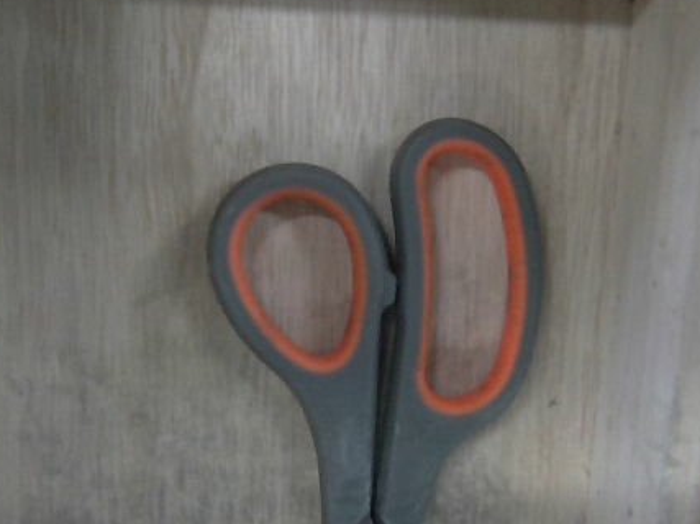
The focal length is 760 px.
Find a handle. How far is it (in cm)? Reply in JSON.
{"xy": [425, 424], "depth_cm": 18.1}
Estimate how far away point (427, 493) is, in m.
0.187
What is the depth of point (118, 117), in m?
0.175
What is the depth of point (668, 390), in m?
0.164
